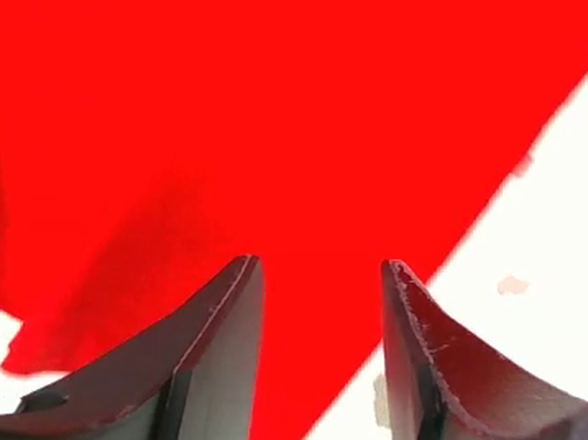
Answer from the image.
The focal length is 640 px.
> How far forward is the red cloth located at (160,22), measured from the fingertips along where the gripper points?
3.3 inches from the fingertips.
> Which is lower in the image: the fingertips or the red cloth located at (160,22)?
In the image, the fingertips appear lower than the red cloth located at (160,22).
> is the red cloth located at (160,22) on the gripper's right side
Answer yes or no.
no
